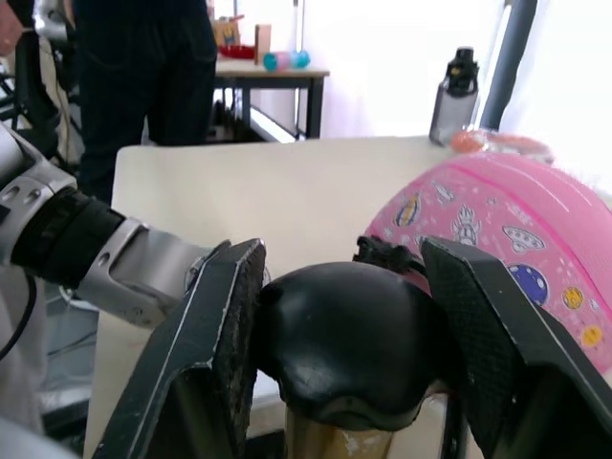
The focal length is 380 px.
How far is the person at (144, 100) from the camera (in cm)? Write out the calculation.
Actual size ≈ 37.7 cm
Edges: (80, 102), (212, 98)
Apparent size = √((212 − 80)² + (102 − 98)²) = 132 px
Depth = focal length × actual size ÷ apparent size = 380 × 37.7 ÷ 132 = 108.5 cm
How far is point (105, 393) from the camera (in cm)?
25.7
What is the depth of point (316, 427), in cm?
6.9
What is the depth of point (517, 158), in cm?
21.9
